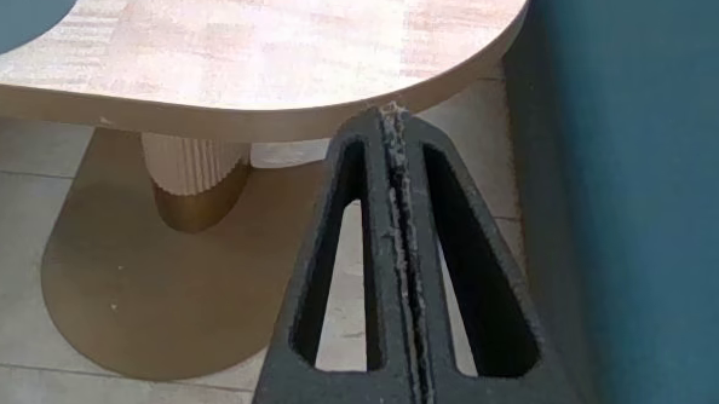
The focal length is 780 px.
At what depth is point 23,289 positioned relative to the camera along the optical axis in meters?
1.087

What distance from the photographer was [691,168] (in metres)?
0.747

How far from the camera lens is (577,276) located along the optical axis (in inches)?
28.92

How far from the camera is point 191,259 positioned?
1.140m

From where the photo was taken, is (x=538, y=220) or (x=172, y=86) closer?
(x=172, y=86)

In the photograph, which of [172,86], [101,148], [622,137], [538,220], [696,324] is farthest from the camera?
[101,148]

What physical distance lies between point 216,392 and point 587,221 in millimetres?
540

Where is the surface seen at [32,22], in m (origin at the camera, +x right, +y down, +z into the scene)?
(-0.146, -0.080, 0.336)

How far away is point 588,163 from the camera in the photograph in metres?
0.769

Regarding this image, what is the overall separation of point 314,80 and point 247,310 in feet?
2.613

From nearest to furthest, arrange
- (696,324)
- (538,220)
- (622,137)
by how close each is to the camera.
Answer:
(696,324) → (622,137) → (538,220)

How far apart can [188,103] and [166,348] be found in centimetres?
78.8

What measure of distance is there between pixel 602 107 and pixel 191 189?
1.898ft

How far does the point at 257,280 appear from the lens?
112.4 cm

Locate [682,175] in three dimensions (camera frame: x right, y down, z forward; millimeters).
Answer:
(296, -25, 739)

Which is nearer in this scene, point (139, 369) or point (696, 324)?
point (696, 324)

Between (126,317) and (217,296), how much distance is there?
12.8 cm

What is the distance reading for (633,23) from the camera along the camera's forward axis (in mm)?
883

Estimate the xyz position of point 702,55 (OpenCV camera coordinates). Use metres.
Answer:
(0.365, -0.159, 0.853)

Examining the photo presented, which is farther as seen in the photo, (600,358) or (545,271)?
(545,271)

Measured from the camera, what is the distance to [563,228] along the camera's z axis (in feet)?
2.596

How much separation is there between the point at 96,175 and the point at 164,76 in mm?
950

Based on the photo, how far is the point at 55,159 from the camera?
1.236m
